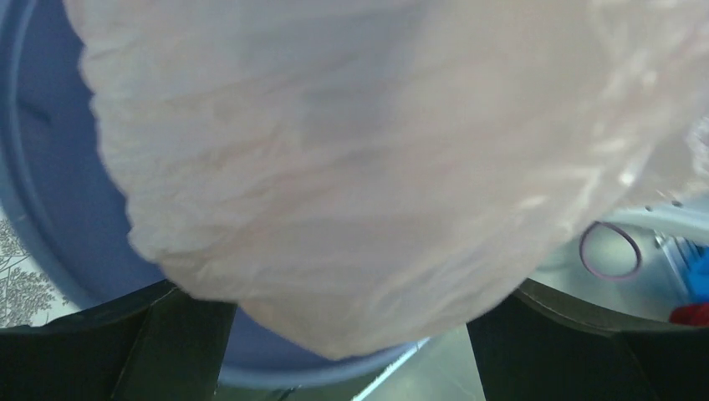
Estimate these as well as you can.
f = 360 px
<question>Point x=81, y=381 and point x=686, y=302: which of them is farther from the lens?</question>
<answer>Looks like point x=686, y=302.</answer>
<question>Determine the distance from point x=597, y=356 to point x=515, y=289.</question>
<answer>About 1.4 in.</answer>
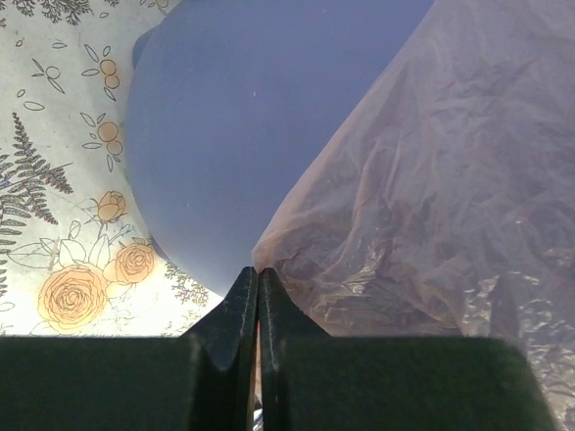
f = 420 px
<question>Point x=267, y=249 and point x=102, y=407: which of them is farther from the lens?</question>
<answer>Looks like point x=267, y=249.</answer>
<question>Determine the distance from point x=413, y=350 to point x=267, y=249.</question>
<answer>About 4.1 in.</answer>
